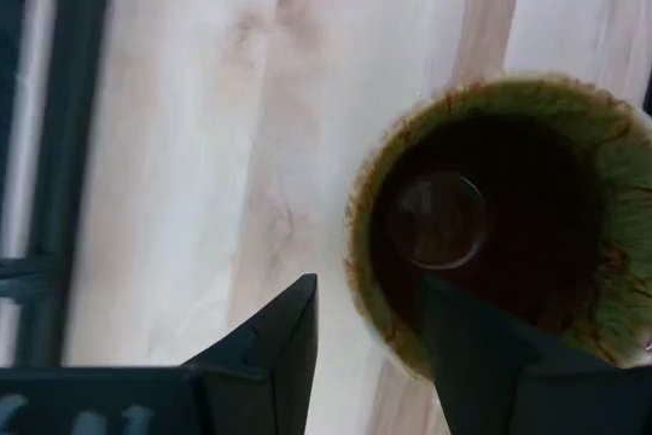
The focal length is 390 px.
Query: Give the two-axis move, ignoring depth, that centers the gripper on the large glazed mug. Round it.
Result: 8 cm to the right, then 2 cm up
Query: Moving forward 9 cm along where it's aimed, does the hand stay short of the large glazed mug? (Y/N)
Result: N
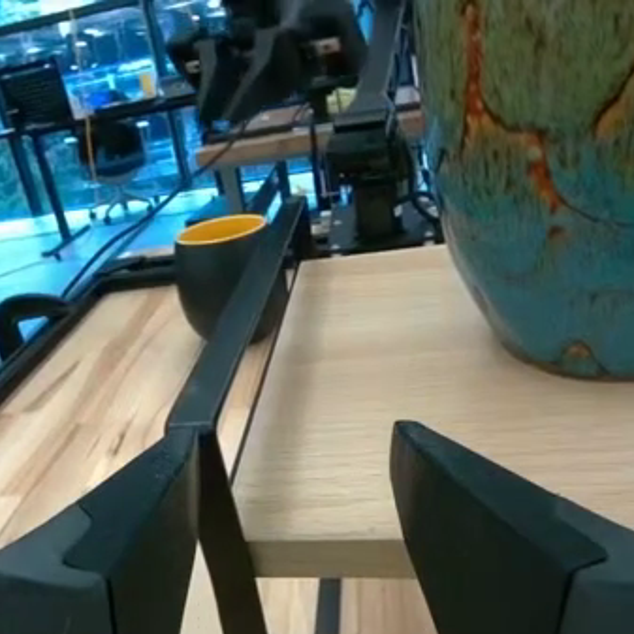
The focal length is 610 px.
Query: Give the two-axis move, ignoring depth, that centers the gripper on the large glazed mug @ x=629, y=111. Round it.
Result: 7 cm to the right, then 6 cm up
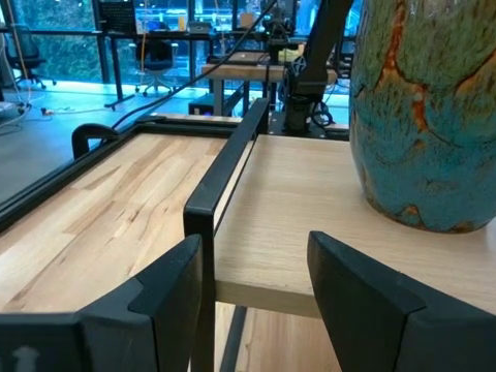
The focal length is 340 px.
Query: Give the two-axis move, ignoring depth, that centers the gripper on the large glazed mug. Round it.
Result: 7 cm to the right, then 5 cm up
